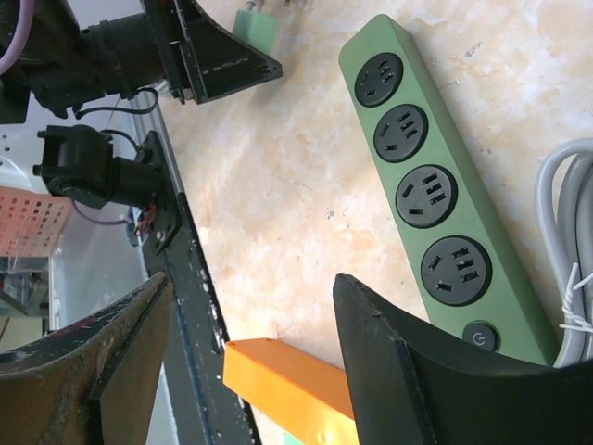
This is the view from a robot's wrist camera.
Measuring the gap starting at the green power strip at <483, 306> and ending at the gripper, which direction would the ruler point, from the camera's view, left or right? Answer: left
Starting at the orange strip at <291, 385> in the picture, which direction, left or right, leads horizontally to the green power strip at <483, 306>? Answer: right
